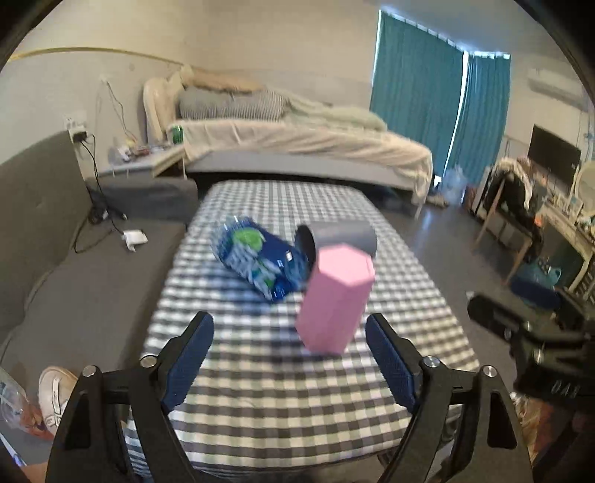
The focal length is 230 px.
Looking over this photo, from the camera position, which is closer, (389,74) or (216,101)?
(216,101)

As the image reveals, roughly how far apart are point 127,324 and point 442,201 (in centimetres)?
274.9

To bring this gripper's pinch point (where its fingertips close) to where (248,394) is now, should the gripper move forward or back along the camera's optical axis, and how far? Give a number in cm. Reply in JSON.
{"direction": "forward", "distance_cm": 4.3}

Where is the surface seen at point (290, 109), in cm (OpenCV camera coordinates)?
(1.1, -123.7, 167.3)

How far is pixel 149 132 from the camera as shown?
120.0cm

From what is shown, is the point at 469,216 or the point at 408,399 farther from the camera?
the point at 469,216

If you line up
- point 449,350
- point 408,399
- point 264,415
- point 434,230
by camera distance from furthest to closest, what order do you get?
1. point 434,230
2. point 449,350
3. point 264,415
4. point 408,399

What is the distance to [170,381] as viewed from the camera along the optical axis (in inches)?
2.41

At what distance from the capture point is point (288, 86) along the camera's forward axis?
2239 millimetres

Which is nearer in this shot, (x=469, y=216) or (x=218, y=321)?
(x=218, y=321)

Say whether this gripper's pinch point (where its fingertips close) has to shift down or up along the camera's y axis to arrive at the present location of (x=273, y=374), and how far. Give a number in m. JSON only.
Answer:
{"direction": "down", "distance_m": 0.077}

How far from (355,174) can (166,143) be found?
4.184 ft

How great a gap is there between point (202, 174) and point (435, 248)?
1825 millimetres

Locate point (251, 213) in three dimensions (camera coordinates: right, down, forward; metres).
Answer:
(-0.072, -0.079, 0.436)

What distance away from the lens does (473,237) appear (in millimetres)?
1641

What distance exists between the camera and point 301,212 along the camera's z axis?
46.1 centimetres

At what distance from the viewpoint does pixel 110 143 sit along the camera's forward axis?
881mm

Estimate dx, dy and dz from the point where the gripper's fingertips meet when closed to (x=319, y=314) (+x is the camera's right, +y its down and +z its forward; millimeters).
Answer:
(27, 17, 63)

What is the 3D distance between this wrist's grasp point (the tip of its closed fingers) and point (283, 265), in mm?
106

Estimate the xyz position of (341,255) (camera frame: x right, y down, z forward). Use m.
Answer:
(0.046, 0.001, 0.195)

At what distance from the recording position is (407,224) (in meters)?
1.599

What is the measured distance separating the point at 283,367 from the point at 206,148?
1.492 m

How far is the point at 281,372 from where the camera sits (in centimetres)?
19.5

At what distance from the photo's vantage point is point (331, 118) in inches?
67.31

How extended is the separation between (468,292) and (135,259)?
1598 millimetres

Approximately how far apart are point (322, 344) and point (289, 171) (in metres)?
1.410

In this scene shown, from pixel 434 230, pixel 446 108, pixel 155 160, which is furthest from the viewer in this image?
pixel 446 108
